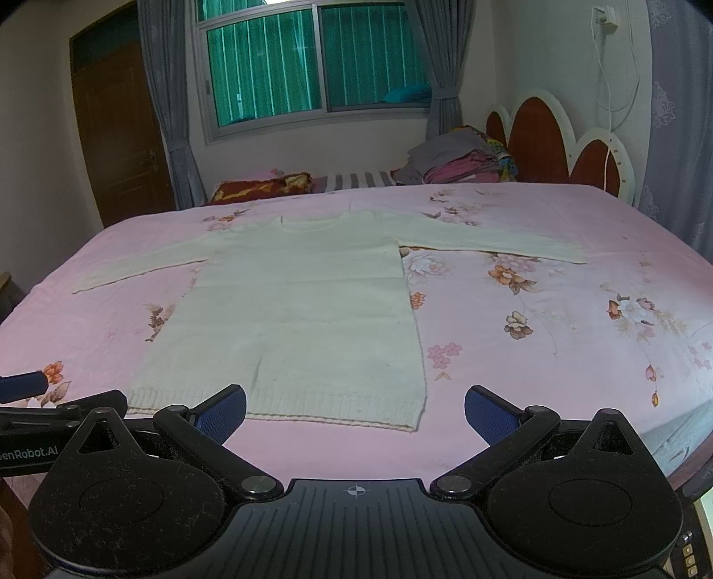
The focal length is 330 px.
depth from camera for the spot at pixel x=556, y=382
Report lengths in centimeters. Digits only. 25.7
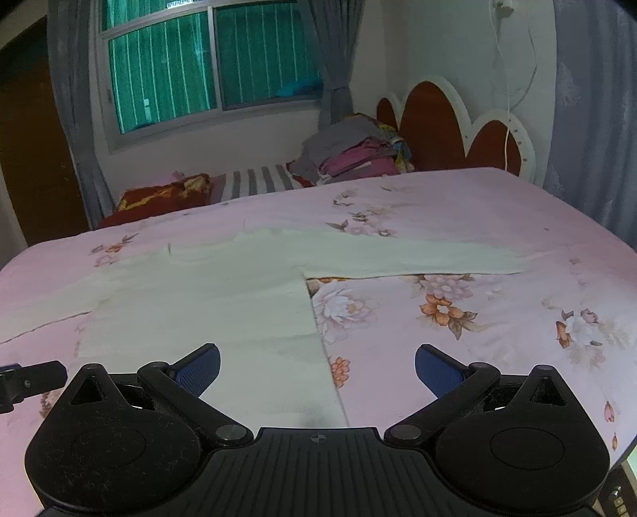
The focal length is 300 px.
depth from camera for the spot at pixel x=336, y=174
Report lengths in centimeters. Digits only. 144.2
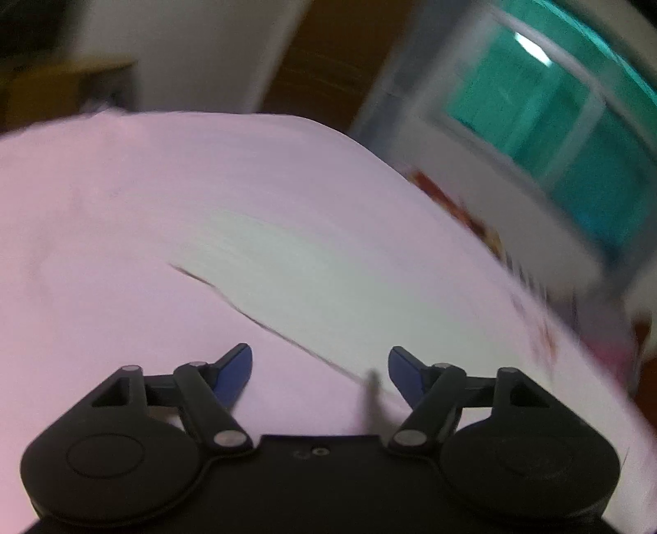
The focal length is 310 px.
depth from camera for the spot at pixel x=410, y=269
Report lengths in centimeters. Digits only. 29.4
